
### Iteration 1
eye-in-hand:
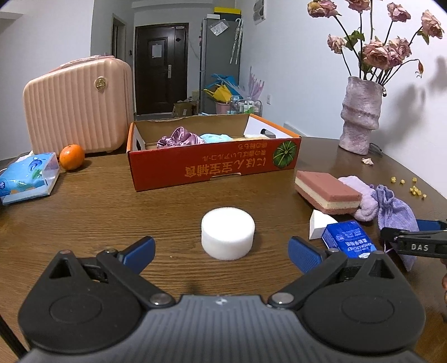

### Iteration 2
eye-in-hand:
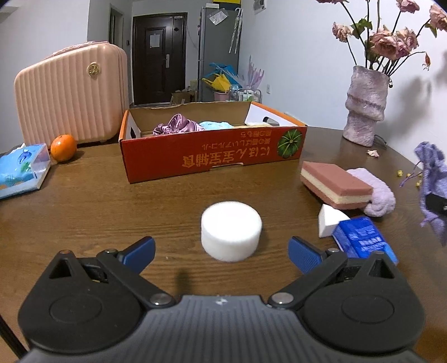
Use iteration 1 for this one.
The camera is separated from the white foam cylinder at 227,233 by 21.0 cm.
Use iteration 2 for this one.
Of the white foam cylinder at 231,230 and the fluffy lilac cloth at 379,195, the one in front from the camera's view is the white foam cylinder.
